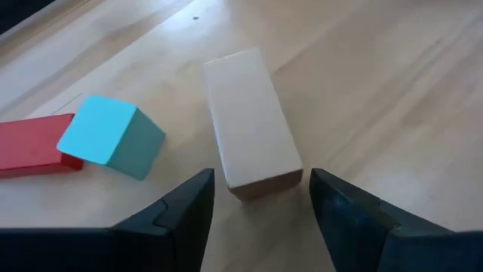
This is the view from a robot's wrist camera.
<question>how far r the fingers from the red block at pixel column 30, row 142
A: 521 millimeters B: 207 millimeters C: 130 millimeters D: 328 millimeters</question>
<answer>C</answer>
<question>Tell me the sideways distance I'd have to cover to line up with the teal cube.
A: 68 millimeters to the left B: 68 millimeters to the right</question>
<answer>A</answer>
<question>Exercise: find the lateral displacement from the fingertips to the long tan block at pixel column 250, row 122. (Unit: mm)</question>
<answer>7 millimeters to the left</answer>
